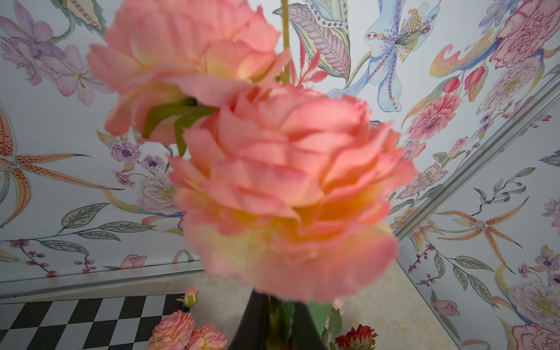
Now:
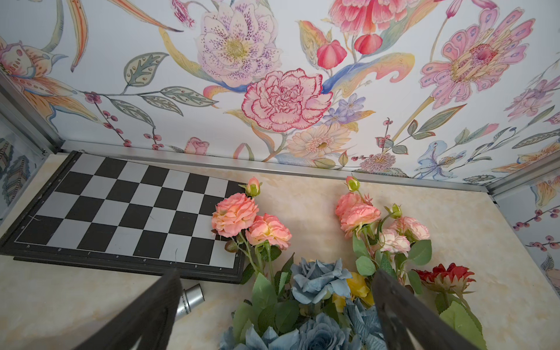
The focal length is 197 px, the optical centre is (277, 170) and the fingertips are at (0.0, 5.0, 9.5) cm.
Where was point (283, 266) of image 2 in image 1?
out of view
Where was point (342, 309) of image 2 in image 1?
out of view
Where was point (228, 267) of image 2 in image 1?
out of view
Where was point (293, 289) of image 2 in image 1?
out of view
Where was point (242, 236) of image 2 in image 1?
out of view
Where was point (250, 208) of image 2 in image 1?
[186, 326]
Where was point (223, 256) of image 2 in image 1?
out of view
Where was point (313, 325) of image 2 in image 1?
out of view
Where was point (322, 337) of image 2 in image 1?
out of view
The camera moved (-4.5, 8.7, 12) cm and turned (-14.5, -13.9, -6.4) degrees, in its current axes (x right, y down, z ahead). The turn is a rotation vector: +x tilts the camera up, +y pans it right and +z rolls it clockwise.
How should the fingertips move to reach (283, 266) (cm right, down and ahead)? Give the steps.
In image 1: out of view, so can't triangulate
Estimated depth ≈ 32.2 cm
Right of the camera ≈ 1.1 cm
Down from the camera ≈ 14.7 cm
Offset = (right, down, depth) - fingertips = (1.1, 14.7, 32.2) - (0.0, 5.0, 9.5) = (1.1, 9.7, 22.7) cm
Between the fingers? no
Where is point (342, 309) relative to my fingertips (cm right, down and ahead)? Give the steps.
In image 1: out of view, so can't triangulate
Estimated depth ≈ 26.4 cm
Right of the camera ≈ 8.8 cm
Down from the camera ≈ 17.5 cm
Offset = (right, down, depth) - fingertips = (8.8, 17.5, 26.4) - (0.0, 5.0, 9.5) = (8.8, 12.5, 16.9) cm
Between the fingers? no
